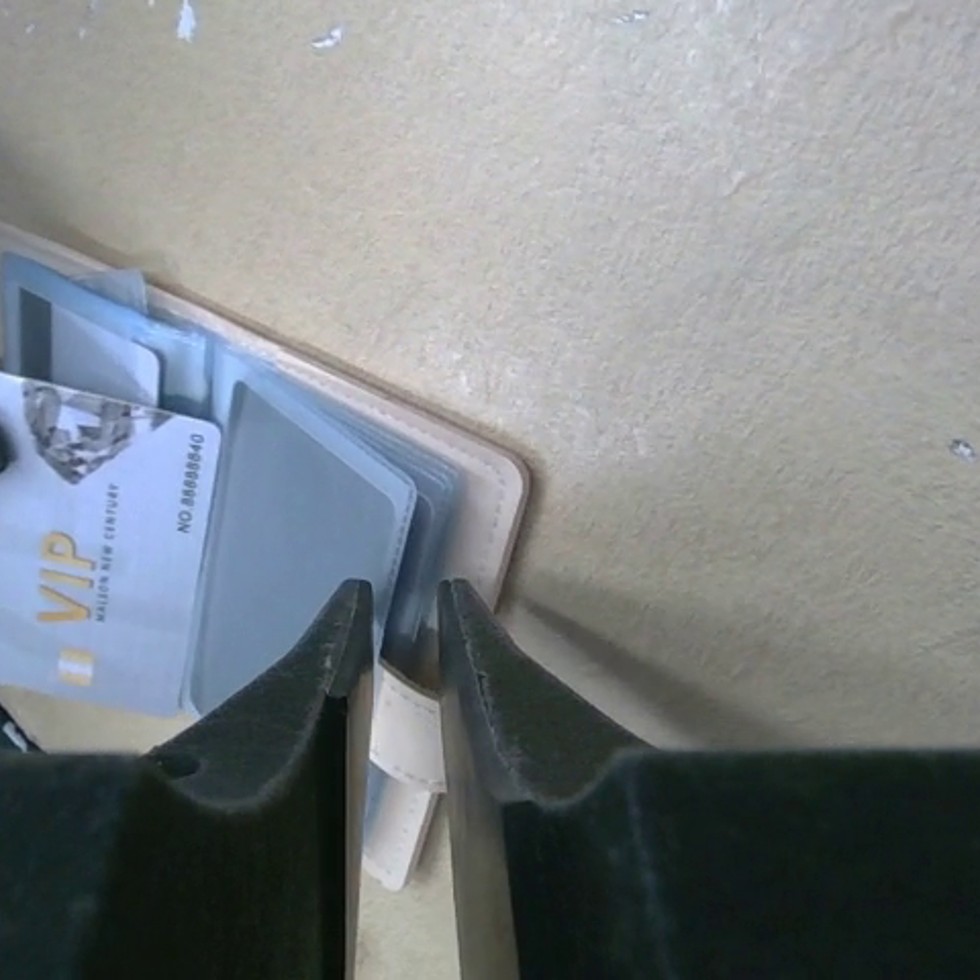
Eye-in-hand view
Seen from the wrist camera, the bluish credit card marked VIP located at 78,556 is offset from the fingertips by 7.4 centimeters left.
The forward distance from the fingertips along the gripper's axis to the bluish credit card marked VIP located at 78,556 is 3.4 centimeters.
